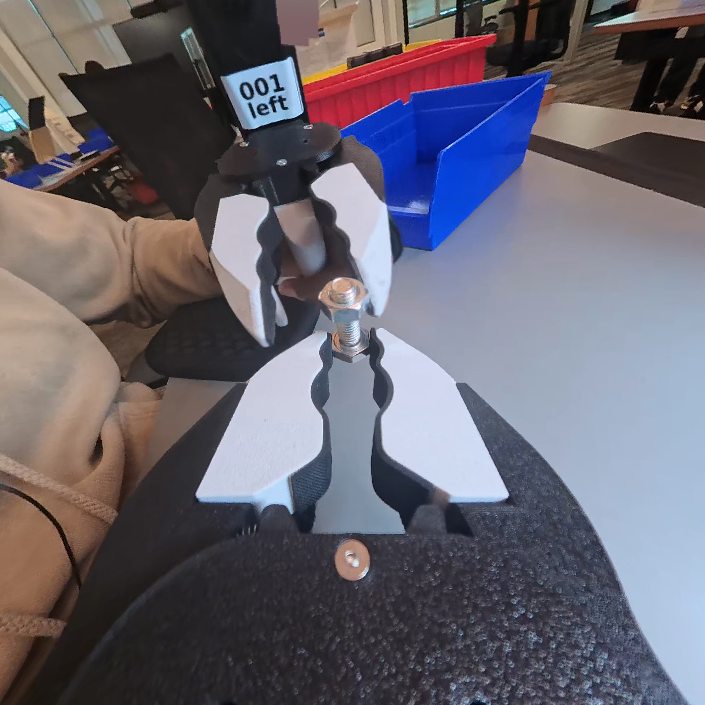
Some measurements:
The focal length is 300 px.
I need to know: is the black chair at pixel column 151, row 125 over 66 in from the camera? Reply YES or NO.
NO.

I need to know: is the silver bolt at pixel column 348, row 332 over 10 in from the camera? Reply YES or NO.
NO.

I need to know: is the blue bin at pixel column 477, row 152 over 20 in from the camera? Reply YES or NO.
NO.

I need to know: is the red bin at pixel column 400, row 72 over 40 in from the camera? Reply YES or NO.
NO.

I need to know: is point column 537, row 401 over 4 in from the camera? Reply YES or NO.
YES.

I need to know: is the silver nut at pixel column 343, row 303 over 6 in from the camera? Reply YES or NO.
NO.

